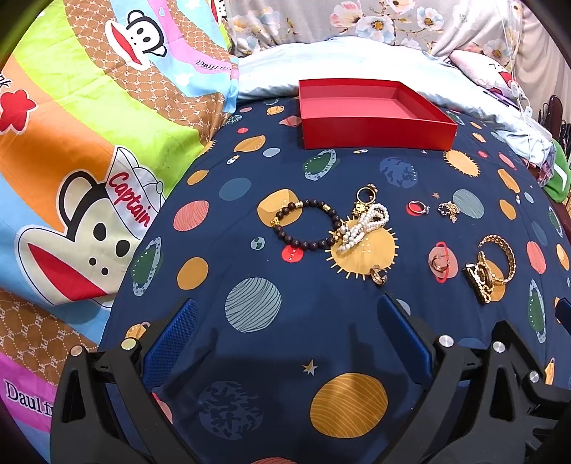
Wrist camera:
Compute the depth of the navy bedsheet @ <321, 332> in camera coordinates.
14.9 centimeters
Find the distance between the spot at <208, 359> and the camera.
14.3 centimeters
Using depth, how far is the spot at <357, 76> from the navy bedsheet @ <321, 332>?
56.4 centimeters
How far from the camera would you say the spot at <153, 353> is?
6.3 centimeters
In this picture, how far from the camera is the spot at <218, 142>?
35.5 centimeters
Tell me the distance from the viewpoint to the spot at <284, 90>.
43.3 centimeters
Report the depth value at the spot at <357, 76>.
42.9 centimeters
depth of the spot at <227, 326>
15.9 centimeters
